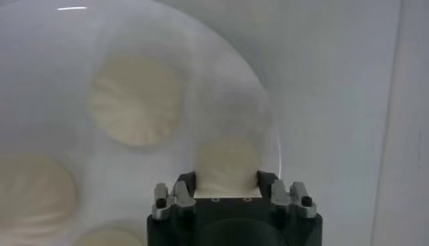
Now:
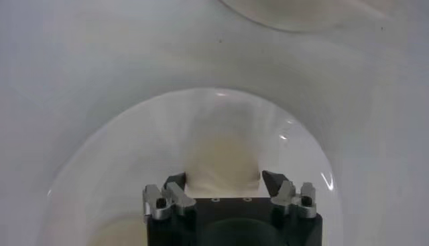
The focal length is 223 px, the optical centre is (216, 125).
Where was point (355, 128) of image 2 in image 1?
[299, 65]
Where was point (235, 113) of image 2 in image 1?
[151, 29]
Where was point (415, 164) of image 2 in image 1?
[363, 108]
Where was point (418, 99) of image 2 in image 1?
[365, 40]
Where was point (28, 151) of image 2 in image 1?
out of view
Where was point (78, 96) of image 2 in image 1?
out of view
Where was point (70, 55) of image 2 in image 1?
out of view
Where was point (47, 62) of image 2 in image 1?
out of view
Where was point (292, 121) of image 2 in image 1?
[221, 43]
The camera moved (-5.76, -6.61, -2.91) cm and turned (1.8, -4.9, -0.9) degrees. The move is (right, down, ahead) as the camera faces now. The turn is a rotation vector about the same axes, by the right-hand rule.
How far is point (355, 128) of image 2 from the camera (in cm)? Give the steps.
Same point in image 1: (299, 65)
Lens distortion: small
Corrected for the turn = (299, 65) rotated by (-1.8, 4.9, 0.9) degrees = (322, 72)
Shift in y = 72 - 128 = -56 px
Pixels from centre = 72 - 125 = -53 px
Depth = (focal length * move down - pixels from centre * move ahead) / shift = (223 * (-6.61) - (-53) * (-2.91)) / (-56) = (-1474.03 - 154.23) / (-56) = -1628.26 / (-56) = 29.1 cm
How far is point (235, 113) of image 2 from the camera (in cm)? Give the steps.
Same point in image 1: (151, 29)
Lens distortion: small
Corrected for the turn = (151, 29) rotated by (-1.8, 4.9, 0.9) degrees = (173, 38)
Shift in y = 38 - 113 = -75 px
Pixels from centre = 38 - 125 = -87 px
Depth = (focal length * move down - pixels from centre * move ahead) / shift = (223 * (-6.61) - (-87) * (-2.91)) / (-75) = (-1474.03 - 253.17) / (-75) = -1727.2 / (-75) = 23.0 cm
